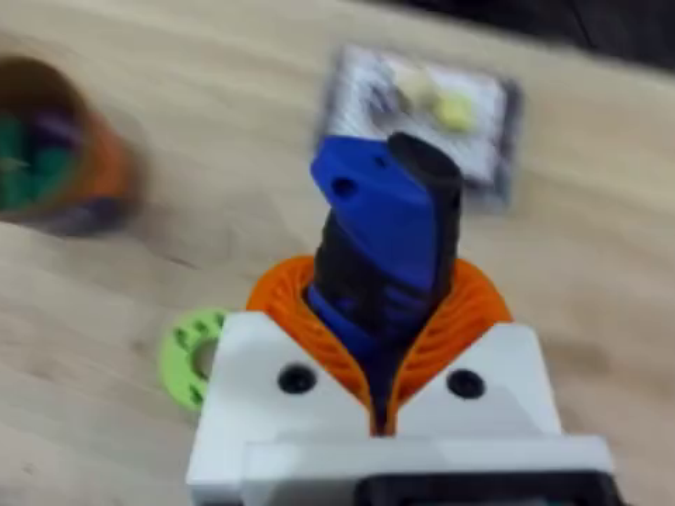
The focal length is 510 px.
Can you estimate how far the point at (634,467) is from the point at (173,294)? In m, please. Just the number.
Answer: 0.446
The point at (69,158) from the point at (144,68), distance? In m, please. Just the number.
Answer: 0.136
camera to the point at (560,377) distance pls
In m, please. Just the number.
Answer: 0.464
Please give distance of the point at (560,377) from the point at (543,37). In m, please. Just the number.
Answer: 1.301
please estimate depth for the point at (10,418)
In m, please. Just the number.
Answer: 0.474
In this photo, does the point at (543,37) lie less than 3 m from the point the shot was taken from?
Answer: yes
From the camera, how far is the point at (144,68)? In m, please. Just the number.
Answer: 0.554
